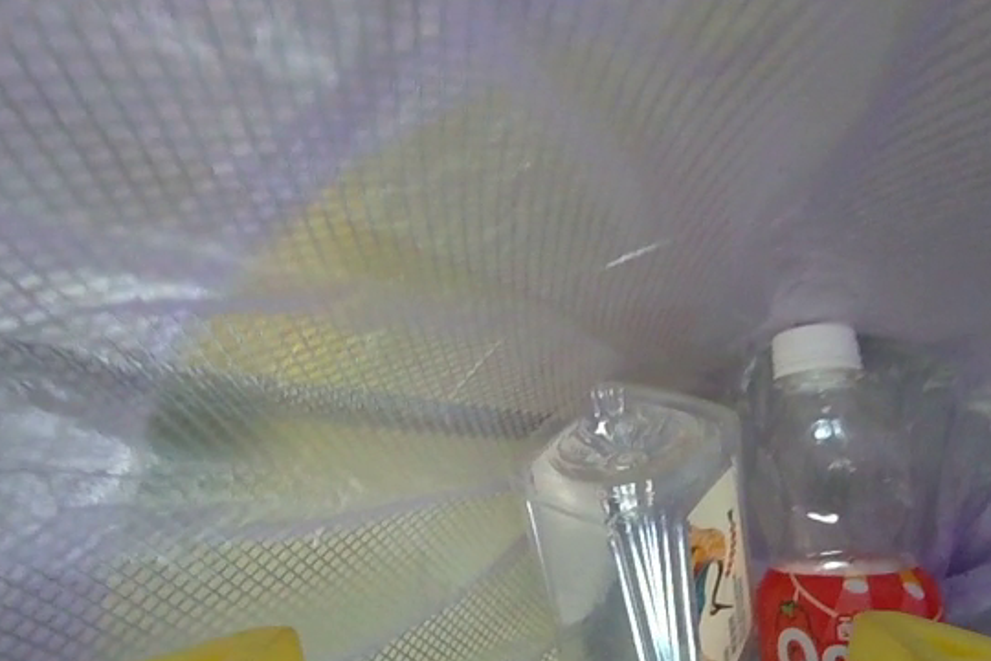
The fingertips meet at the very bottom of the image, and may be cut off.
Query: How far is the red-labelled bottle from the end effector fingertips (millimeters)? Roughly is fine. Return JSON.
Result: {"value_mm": 178}
